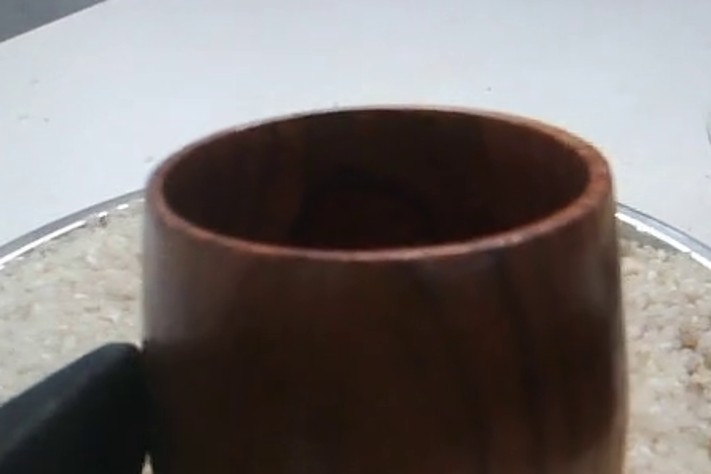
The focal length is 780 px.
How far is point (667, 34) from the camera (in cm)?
46.2
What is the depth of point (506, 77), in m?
0.411
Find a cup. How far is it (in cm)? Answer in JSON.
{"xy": [384, 364], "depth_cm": 9.0}
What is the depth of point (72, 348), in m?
0.176
